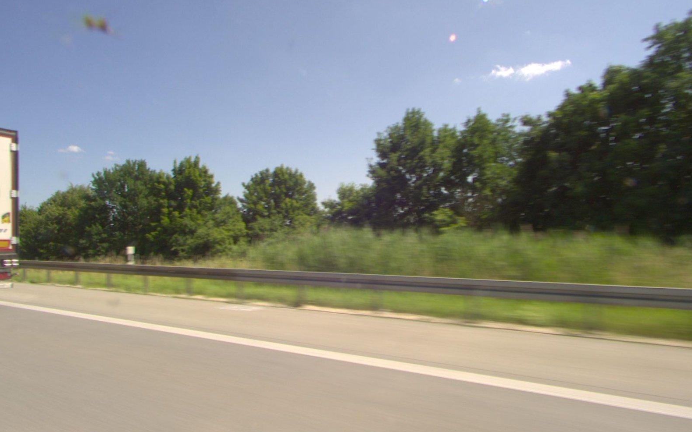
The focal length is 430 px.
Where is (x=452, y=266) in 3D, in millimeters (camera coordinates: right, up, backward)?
(3024, -1397, -12323)

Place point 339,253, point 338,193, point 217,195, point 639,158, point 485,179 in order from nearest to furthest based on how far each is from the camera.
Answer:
point 339,253, point 639,158, point 485,179, point 338,193, point 217,195

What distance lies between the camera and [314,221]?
3979 centimetres

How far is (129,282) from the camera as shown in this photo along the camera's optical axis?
1476 centimetres

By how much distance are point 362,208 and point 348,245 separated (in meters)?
25.4

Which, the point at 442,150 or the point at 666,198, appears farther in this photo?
the point at 442,150

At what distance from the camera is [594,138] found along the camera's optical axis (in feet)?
87.1

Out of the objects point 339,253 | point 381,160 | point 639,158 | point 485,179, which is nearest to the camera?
point 339,253

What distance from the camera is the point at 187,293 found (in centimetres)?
1300

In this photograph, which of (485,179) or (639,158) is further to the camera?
(485,179)

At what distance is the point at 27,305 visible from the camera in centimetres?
986

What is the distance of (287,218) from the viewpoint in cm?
4188

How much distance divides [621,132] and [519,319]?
2046 centimetres

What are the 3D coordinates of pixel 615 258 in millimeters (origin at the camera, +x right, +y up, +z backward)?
(6352, -967, -10373)

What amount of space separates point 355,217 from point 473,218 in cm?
927

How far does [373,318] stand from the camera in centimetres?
838

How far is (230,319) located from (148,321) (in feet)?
5.03

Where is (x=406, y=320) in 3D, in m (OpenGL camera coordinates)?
(1.18, -1.97, -8.45)

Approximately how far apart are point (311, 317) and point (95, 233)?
1724 inches

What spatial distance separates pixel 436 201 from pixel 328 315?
27.0 m

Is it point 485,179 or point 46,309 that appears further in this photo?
point 485,179

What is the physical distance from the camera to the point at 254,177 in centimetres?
4458

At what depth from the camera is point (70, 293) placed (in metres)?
12.1
